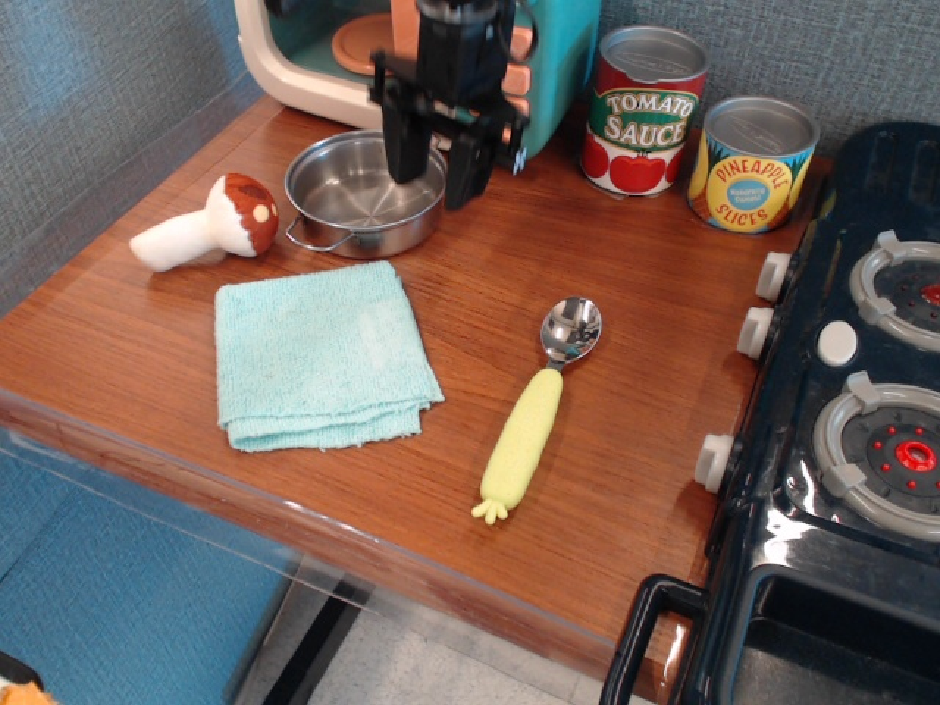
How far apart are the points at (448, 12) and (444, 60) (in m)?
0.026
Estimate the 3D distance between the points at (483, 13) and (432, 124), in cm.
7.1
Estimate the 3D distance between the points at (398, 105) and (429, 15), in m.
0.064
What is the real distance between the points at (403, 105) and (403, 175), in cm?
4.3
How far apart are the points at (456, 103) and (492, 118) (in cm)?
2.1
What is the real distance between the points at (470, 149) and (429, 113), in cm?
3.8
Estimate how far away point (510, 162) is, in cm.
46.2
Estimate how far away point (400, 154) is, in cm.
49.8
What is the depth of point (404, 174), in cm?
51.2
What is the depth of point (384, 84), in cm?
49.5
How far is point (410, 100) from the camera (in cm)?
48.7
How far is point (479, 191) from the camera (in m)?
0.505
